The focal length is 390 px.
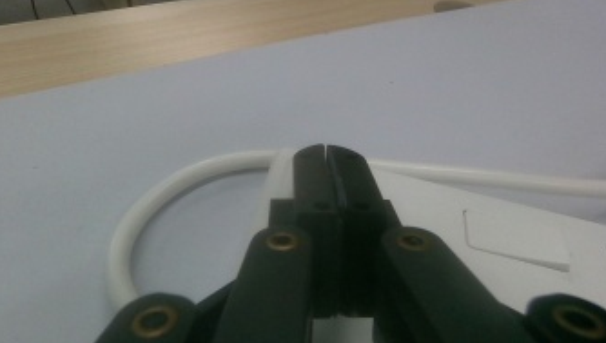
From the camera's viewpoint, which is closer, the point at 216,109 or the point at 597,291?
the point at 597,291

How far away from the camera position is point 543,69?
0.24 m

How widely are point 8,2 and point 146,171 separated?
166.3 centimetres

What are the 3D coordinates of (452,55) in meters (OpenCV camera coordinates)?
(0.088, -0.069, 0.233)

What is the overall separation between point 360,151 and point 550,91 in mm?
131

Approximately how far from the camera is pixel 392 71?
212 millimetres

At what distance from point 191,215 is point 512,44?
229 mm

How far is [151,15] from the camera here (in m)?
0.25

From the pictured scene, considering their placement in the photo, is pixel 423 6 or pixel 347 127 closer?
pixel 347 127

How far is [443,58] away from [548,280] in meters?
0.16

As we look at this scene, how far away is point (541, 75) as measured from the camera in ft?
0.76

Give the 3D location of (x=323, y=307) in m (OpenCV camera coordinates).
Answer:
(0.004, 0.026, 0.076)

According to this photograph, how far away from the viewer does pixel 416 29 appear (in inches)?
9.67

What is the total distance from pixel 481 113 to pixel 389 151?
63 millimetres

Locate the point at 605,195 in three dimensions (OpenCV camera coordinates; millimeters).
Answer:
(113, 9, 151)

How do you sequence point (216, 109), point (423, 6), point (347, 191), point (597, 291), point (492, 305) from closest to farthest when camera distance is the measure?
point (492, 305), point (347, 191), point (597, 291), point (216, 109), point (423, 6)

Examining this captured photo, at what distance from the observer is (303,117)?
178mm

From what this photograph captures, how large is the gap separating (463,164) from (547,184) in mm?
34

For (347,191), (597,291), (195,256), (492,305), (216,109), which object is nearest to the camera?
(492,305)

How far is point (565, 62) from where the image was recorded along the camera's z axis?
24.7 centimetres

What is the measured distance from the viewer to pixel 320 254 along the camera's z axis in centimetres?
7.6

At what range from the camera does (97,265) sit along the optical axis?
0.12 metres

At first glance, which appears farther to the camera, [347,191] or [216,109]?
[216,109]
